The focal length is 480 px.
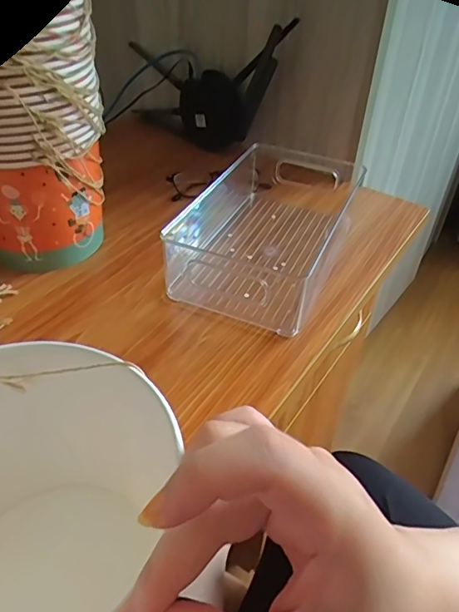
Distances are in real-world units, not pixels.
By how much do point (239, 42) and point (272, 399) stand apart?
0.549 metres

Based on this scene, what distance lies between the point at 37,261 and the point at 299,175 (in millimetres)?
354

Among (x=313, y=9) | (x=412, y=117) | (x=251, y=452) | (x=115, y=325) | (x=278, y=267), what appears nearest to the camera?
(x=251, y=452)

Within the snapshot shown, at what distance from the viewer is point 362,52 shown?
2.044 feet

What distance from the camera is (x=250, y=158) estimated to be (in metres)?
0.647

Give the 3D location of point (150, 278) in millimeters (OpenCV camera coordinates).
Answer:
(-86, -29, 528)

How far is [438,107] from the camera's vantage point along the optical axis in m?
1.059

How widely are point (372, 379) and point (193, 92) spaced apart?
3.233ft

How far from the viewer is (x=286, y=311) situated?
0.480m

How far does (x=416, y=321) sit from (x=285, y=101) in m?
0.952

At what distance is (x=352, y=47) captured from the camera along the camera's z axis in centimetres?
62.5

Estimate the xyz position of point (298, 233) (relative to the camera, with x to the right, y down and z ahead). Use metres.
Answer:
(0.086, -0.090, 0.601)

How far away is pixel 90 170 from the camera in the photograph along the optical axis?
0.502 metres

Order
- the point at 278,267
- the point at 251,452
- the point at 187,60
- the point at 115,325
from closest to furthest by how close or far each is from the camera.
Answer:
the point at 251,452 → the point at 115,325 → the point at 278,267 → the point at 187,60

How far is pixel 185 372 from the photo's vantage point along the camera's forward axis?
1.443 feet

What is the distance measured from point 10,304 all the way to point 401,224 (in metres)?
0.489

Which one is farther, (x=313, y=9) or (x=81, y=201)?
(x=313, y=9)

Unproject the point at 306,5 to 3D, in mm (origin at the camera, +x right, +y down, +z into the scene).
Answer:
(101, -393, 633)

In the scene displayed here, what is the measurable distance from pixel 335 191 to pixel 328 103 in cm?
14.2

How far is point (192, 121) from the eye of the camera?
2.524ft

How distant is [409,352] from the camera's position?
144.2 centimetres

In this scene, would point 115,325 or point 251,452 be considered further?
point 115,325
